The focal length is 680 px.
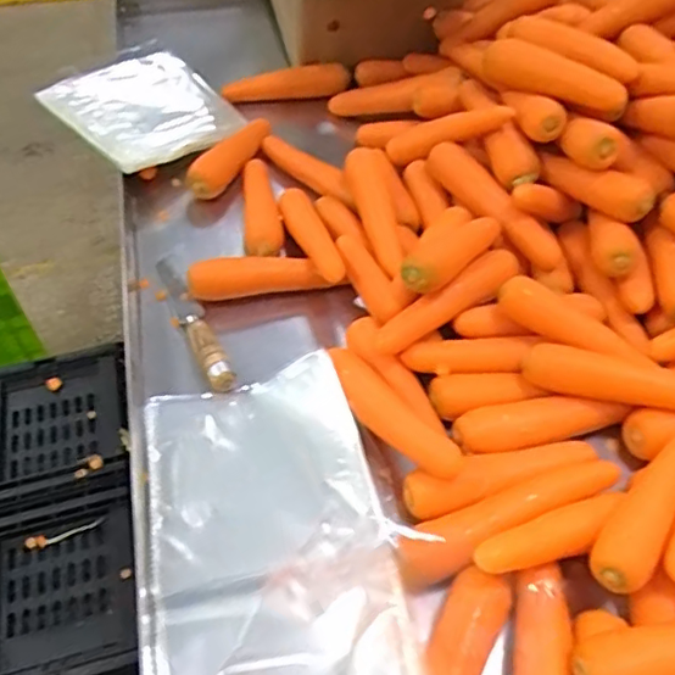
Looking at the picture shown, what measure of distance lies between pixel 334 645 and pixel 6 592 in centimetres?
38.9

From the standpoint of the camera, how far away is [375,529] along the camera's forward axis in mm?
545

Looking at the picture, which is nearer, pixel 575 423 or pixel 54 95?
pixel 575 423

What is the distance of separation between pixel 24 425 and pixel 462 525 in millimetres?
555

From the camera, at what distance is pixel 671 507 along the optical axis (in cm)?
51.2

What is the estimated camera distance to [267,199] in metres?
0.803

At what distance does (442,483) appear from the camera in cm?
54.5

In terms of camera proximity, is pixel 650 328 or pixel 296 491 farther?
pixel 650 328

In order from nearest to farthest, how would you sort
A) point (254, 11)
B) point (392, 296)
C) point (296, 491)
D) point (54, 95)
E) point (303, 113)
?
point (296, 491)
point (392, 296)
point (54, 95)
point (303, 113)
point (254, 11)

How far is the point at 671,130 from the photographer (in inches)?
28.15

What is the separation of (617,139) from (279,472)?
47.9 cm

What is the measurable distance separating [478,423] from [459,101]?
45.5 centimetres

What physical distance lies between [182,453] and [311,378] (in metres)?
0.133

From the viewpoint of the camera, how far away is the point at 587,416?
2.006 feet

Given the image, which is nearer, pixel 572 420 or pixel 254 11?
pixel 572 420

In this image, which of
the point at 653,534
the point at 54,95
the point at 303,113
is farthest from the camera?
the point at 303,113

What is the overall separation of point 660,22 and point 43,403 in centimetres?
86.4

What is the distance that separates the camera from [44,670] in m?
0.642

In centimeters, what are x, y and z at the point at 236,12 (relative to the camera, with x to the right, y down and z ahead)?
(-17.7, -57.2, 120.6)

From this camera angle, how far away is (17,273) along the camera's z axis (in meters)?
1.833

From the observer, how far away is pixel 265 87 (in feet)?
3.226

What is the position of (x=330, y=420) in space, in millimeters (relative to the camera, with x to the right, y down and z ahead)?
(-6, 74, 610)

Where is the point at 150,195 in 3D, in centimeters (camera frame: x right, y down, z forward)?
(-23.4, -17.7, 85.6)
